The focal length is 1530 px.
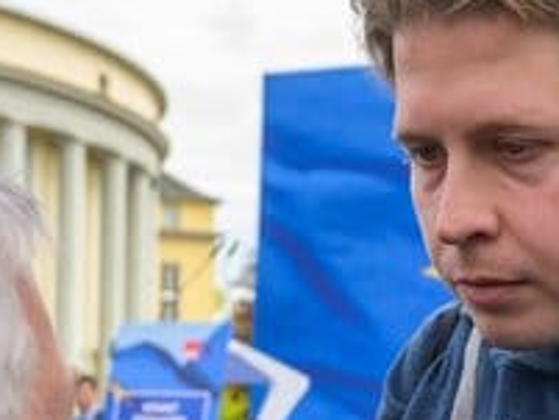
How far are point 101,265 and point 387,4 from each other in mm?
44439

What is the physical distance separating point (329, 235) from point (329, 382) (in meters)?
0.71

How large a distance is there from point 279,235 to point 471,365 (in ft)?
19.4

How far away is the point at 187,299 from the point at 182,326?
152 feet

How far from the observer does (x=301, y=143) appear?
24.7 feet

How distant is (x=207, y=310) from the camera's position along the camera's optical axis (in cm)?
5194

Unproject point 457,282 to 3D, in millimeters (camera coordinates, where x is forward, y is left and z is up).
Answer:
(1488, -171, -70)

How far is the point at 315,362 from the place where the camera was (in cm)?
739

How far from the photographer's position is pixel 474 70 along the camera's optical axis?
1.46 meters

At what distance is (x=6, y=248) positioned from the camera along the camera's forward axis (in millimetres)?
894

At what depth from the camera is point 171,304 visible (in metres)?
50.6

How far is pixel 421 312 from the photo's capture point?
280 inches

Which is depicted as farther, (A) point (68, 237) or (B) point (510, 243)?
(A) point (68, 237)

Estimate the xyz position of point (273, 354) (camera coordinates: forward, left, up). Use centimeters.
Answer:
(754, 3, -71)

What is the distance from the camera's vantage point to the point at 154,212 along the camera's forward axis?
51.4 m

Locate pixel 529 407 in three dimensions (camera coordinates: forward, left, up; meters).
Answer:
(1.56, -0.25, -0.20)

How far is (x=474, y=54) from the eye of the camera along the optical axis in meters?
1.47

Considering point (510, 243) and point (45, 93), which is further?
point (45, 93)

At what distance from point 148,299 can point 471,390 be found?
4535cm

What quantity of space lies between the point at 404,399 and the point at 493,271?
330 millimetres
